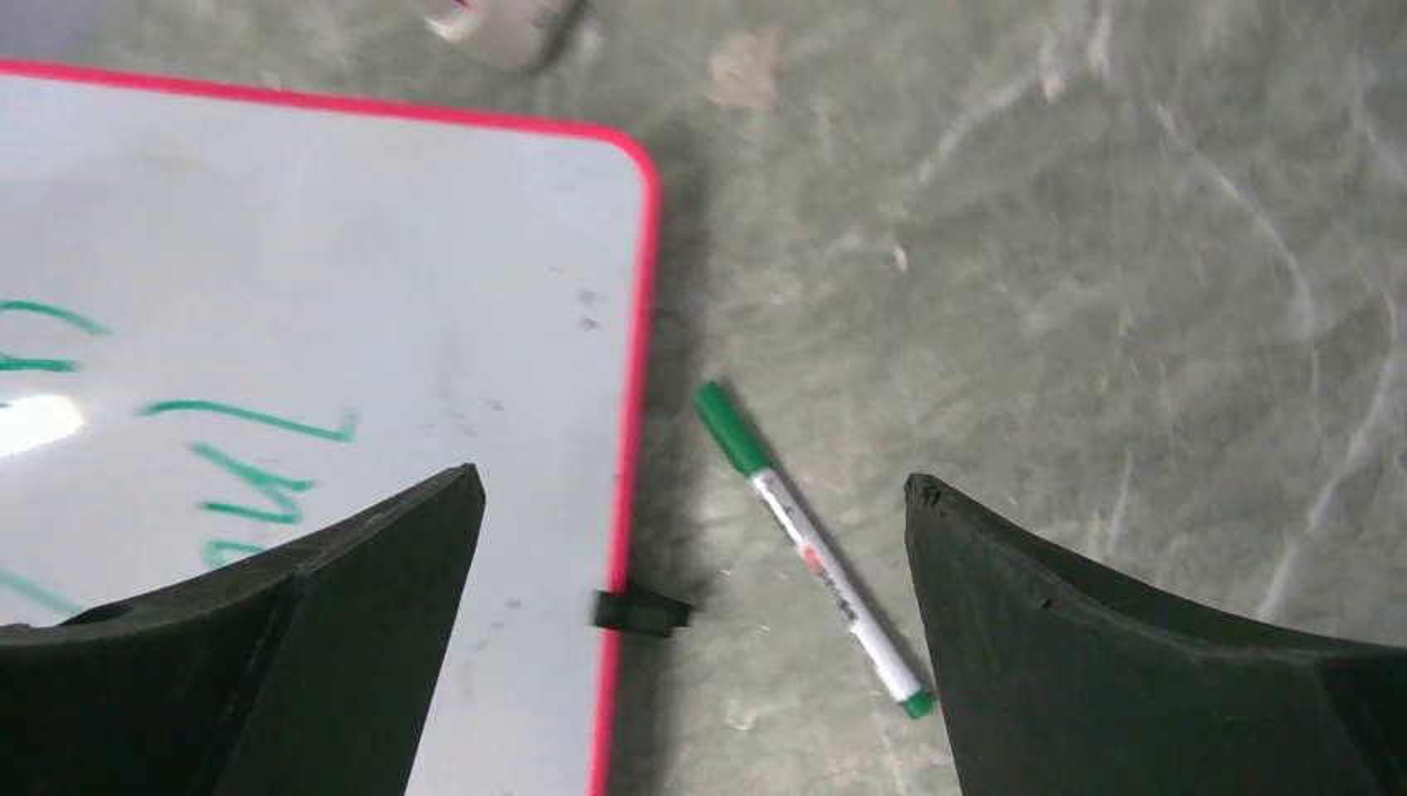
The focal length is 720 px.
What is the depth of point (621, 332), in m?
0.28
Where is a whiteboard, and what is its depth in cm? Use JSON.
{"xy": [324, 282], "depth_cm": 27.0}
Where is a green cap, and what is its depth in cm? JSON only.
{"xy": [720, 418], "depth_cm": 28.2}
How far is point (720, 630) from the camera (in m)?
0.29
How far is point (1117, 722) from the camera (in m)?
0.07
